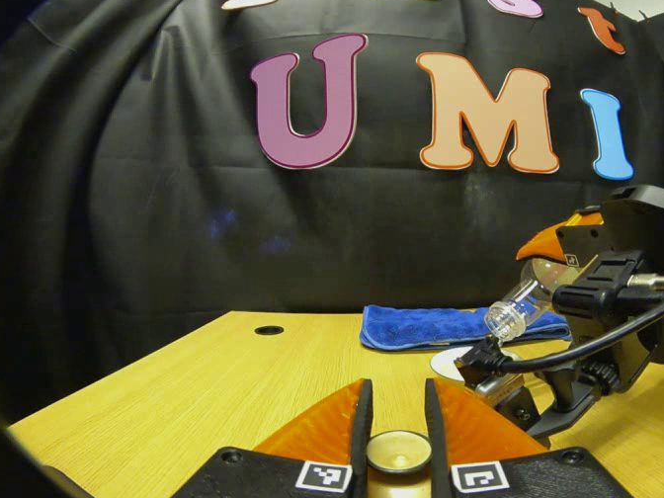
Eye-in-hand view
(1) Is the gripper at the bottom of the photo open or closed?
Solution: It is partly closed, with a small round object between its fingers.
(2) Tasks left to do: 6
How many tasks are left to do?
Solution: There are 6 tasks left to do.
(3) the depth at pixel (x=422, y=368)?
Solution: approximately 0.361 m
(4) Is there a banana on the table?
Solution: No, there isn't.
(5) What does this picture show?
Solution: A gripper with orange fingers holds a small round object above a light wooden table, with another robotic gripper holding a clear container on the right, a blue cloth behind, and colourful letters on a black curtain.
